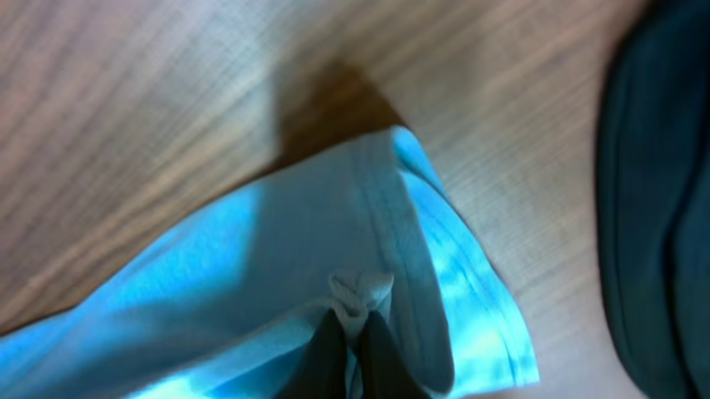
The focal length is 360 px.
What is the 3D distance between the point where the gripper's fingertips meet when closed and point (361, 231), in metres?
0.058

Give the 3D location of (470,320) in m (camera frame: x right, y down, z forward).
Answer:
(0.064, 0.066, 0.192)

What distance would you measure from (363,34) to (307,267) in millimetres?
98

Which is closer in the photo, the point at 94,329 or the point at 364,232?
the point at 364,232

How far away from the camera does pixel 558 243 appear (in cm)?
18.4

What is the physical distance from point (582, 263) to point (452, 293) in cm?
7.4

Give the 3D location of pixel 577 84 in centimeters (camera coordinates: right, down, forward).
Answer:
(9.3, -4.7, 14.7)

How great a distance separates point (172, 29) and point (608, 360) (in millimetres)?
299

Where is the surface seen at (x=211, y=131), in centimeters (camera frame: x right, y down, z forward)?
(-5.8, -2.8, 14.9)

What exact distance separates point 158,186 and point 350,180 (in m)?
0.086

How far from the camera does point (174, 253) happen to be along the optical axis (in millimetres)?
166

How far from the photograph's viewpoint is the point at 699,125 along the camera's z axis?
0.146 meters

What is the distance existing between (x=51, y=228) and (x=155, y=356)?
7.8 cm

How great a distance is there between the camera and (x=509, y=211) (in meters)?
0.173

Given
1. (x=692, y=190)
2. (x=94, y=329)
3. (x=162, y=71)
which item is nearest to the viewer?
(x=162, y=71)

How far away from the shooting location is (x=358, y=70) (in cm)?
14.1

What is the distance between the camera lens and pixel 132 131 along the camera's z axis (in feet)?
0.483

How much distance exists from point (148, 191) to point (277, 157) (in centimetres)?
6.1

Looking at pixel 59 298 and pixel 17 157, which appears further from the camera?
pixel 59 298

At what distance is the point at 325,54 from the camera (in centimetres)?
13.8

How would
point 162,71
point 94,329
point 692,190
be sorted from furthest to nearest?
point 94,329
point 692,190
point 162,71

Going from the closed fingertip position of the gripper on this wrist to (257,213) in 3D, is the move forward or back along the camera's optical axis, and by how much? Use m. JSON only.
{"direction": "forward", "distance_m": 0.064}

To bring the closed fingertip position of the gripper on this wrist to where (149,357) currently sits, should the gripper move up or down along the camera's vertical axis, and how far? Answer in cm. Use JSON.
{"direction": "down", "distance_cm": 4.5}

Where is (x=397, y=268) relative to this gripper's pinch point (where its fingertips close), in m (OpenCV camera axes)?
(0.019, -0.006, 0.050)

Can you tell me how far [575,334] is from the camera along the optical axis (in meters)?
0.215

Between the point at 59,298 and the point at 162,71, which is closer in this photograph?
the point at 162,71

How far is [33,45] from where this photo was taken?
13.1 cm
